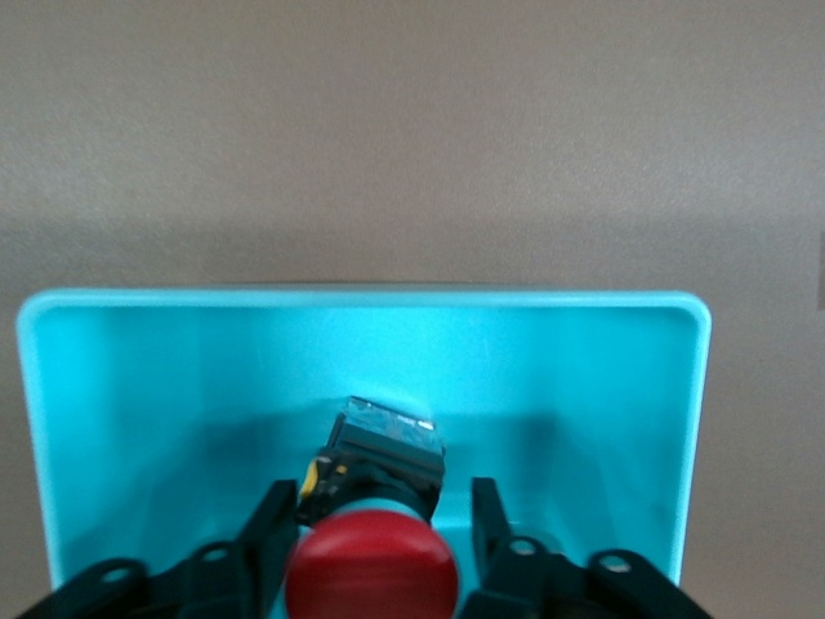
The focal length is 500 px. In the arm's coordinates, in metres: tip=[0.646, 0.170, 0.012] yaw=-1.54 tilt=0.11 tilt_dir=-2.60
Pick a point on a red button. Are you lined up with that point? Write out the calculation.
Red button: pixel (371, 568)
Where the gripper would land: (385, 474)
Offset right in the image ≈ -0.001 m
Offset up in the image ≈ 0.022 m (as if seen from straight overhead; perspective puts the point's pixel below the landing spot)
Image right, in the arm's axes = (cos(yaw), sin(yaw)) = (cos(-1.54), sin(-1.54)) = (0.031, -1.000)
Image up, in the arm's axes = (-sin(yaw), cos(yaw)) = (1.000, 0.031)
Move = offset right · image right + offset up · image up = -0.001 · (0.031, -1.000) + 0.022 · (1.000, 0.031) = (0.022, 0.002) m
Goal = tip + move = (0.646, 0.170) + (0.022, 0.002) = (0.668, 0.172) m
Distance to move = √(0.022² + 0.002²) = 0.022 m
Lined up (within 0.02 m)? 0.022 ≥ 0.02, so no
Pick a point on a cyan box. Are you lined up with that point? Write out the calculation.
Cyan box: pixel (155, 374)
Where the gripper would land: (385, 474)
Offset right in the image ≈ -0.064 m
Offset up in the image ≈ 0.050 m
Image right, in the arm's axes = (cos(yaw), sin(yaw)) = (cos(-1.54), sin(-1.54)) = (0.031, -1.000)
Image up, in the arm's axes = (-sin(yaw), cos(yaw)) = (1.000, 0.031)
Move = offset right · image right + offset up · image up = -0.064 · (0.031, -1.000) + 0.050 · (1.000, 0.031) = (0.048, 0.066) m
Goal = tip + move = (0.646, 0.170) + (0.048, 0.066) = (0.694, 0.236) m
Distance to move = √(0.048² + 0.066²) = 0.082 m
Lined up (within 0.02 m)? 0.082 ≥ 0.02, so no
